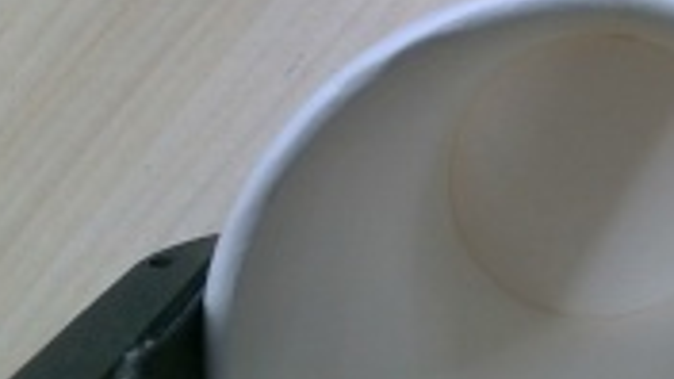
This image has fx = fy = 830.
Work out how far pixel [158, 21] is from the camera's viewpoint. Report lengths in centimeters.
21.1 centimeters

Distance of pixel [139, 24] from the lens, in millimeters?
212 millimeters

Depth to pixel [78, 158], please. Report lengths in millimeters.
213 millimeters

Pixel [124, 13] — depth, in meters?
0.213 meters

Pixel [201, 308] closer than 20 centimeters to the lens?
yes

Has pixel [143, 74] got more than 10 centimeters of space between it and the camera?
yes

